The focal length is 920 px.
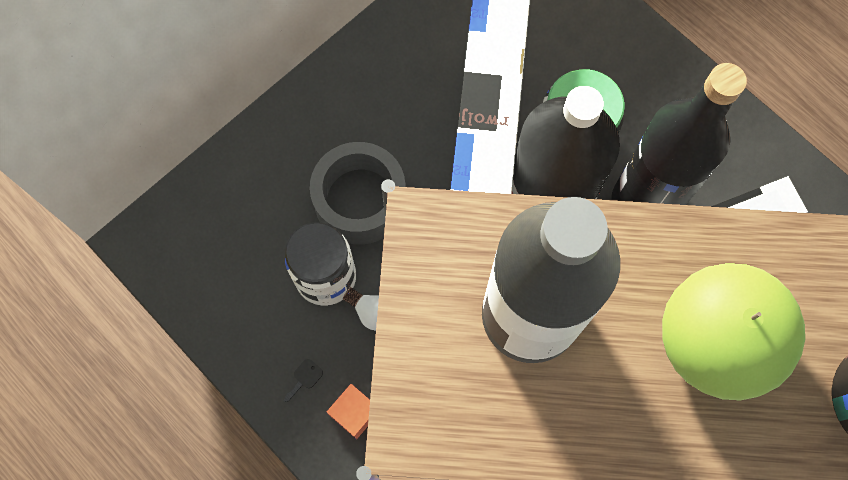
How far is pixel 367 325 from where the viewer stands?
0.981 meters

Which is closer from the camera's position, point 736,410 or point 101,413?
point 736,410

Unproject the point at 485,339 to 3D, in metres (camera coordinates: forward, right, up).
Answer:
(0.611, 0.041, -0.066)

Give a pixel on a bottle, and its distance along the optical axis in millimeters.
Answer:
(682,143), 838 millimeters

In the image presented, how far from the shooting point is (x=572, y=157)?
0.782m

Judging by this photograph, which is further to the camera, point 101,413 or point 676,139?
point 101,413

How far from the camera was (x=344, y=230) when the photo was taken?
3.245 feet

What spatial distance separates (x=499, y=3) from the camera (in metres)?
0.897

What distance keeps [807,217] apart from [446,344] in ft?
0.865

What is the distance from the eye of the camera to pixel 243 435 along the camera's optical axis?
5.828 feet

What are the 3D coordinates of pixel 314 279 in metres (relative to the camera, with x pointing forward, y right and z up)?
(0.918, -0.109, -0.039)

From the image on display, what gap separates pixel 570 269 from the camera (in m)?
0.452

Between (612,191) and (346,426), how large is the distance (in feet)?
1.304

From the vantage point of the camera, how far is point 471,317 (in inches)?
24.21

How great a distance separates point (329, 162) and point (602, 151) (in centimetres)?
33.9

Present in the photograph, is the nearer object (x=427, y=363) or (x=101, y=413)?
(x=427, y=363)

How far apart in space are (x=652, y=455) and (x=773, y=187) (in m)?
0.524

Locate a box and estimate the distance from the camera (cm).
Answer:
(491, 97), 86.7 cm

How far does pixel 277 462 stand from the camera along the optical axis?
1.762 meters
